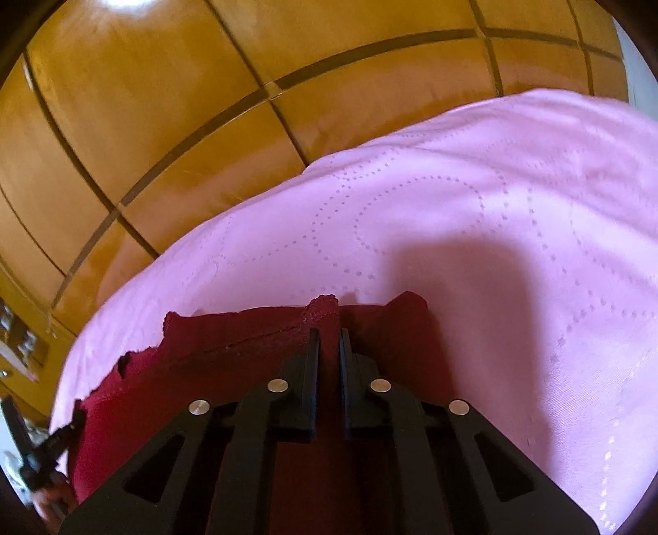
Question: If you stretched a string from the spot at (297, 428) straight to the spot at (364, 158), how long would it be? Reply in plain English.
Answer: distance from the spot at (297, 428) to the spot at (364, 158) is roughly 27.4 cm

Question: Between the spot at (234, 365) and the spot at (198, 162), what's the distance? Reply in plain English.
Answer: The segment joining the spot at (234, 365) and the spot at (198, 162) has a length of 36.8 cm.

Question: Which one's further back, the spot at (162, 229) or the spot at (198, 162)? Reply in plain English.
Answer: Ranking the spot at (162, 229) and the spot at (198, 162) by depth, the farther comes out as the spot at (162, 229).

Question: What is the depth value of the spot at (146, 236)? Reply in plain English.
Answer: The spot at (146, 236) is at a depth of 45.6 cm.

